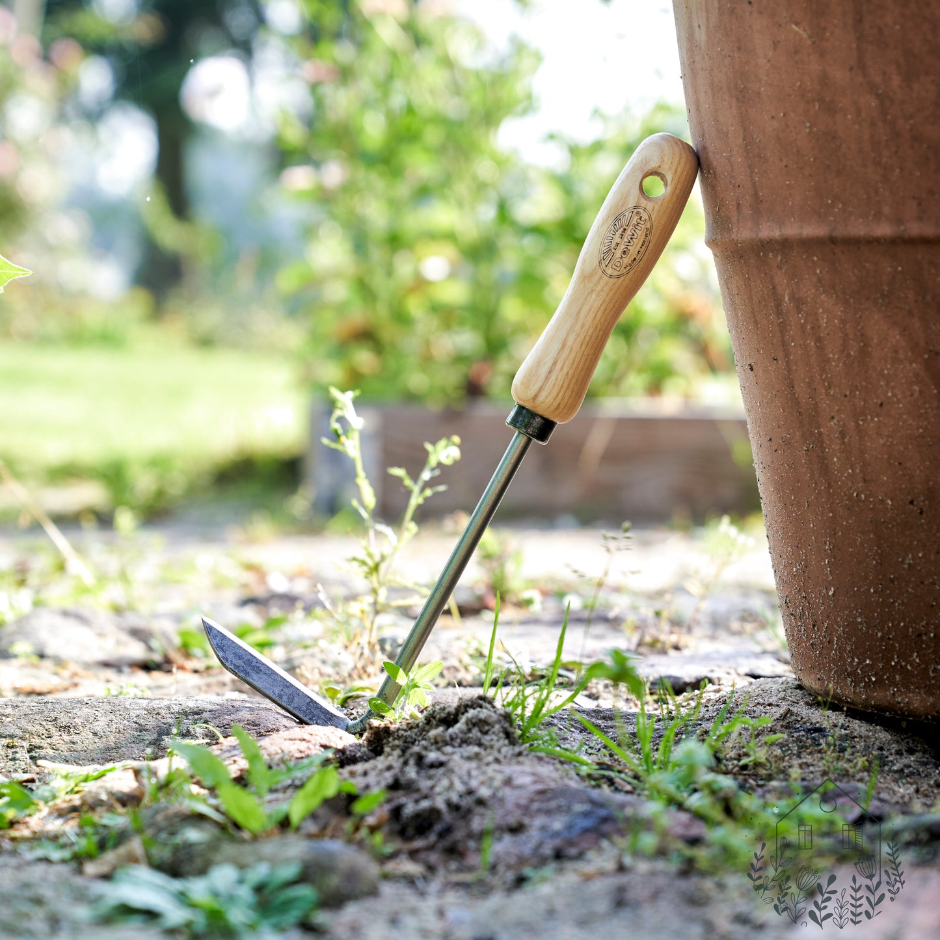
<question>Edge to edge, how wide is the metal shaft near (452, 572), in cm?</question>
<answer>0.8 cm</answer>
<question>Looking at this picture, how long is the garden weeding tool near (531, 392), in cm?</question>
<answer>30.3 cm</answer>
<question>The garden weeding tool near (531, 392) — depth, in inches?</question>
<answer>26.1 in</answer>
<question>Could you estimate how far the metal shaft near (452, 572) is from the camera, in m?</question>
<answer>0.670 m</answer>
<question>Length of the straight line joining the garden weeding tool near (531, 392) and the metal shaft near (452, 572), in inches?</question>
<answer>3.4 in</answer>
